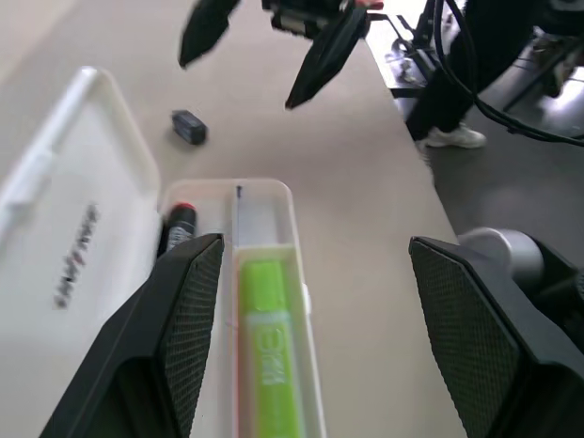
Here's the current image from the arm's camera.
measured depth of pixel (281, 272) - 22.9 cm.
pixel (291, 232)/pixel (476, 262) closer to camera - Pixel (476, 262).
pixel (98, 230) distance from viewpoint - 17.3 cm.
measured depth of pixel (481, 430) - 6.7 cm.
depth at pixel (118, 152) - 21.3 cm.
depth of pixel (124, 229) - 20.3 cm.
